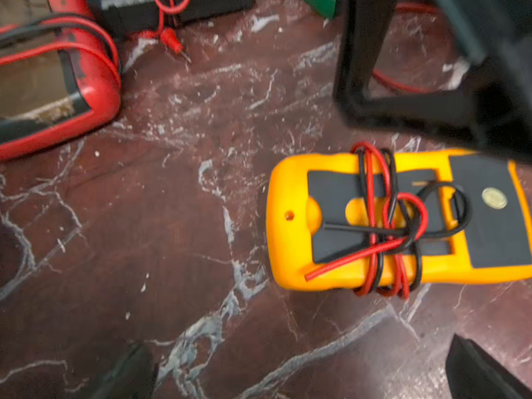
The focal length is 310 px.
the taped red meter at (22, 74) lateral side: left
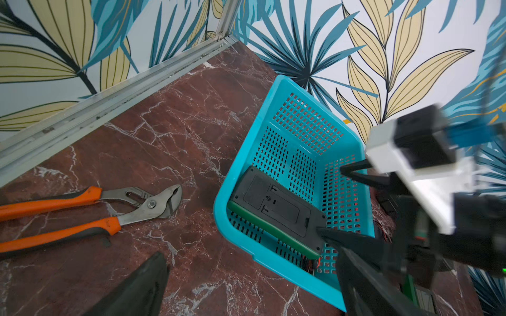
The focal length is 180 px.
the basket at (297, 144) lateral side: right
